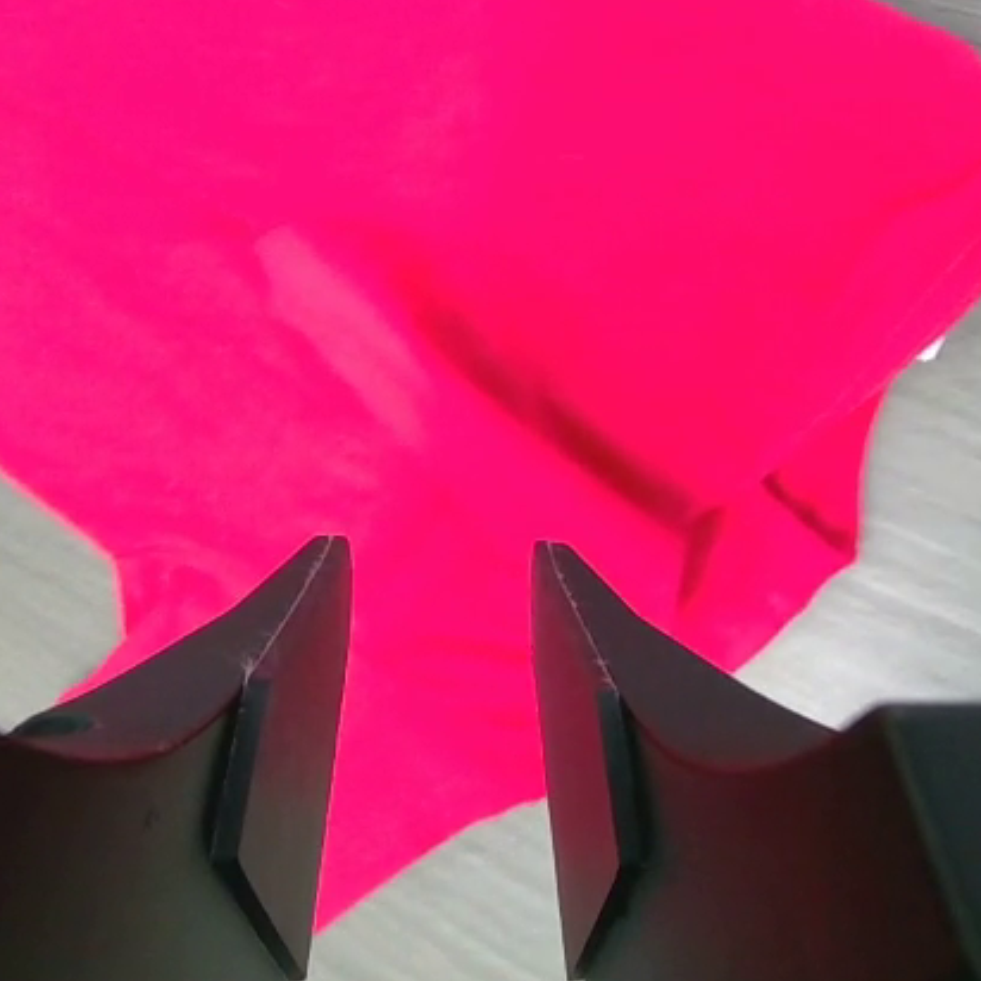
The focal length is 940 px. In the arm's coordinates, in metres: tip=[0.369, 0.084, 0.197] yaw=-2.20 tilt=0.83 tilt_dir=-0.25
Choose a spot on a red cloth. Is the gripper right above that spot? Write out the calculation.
Red cloth: at (446, 220)
Going straight down, the gripper lands at: (640, 444)
Gap right in the image ≈ -0.070 m
Gap up in the image ≈ 0.075 m
Image right, in the arm's axes = (cos(yaw), sin(yaw)) = (cos(-2.20), sin(-2.20)) = (-0.589, -0.808)
Image up, in the arm's axes = (-sin(yaw), cos(yaw)) = (0.808, -0.589)
Move = gap right · image right + gap up · image up = -0.070 · (-0.589, -0.808) + 0.075 · (0.808, -0.589) = (0.102, 0.012) m
Target = tip + move = (0.369, 0.084) + (0.102, 0.012) = (0.471, 0.096) m
Distance to move = √(0.102² + 0.012²) = 0.103 m
Lined up (within 0.02 m)? 0.103 ≥ 0.02, so no
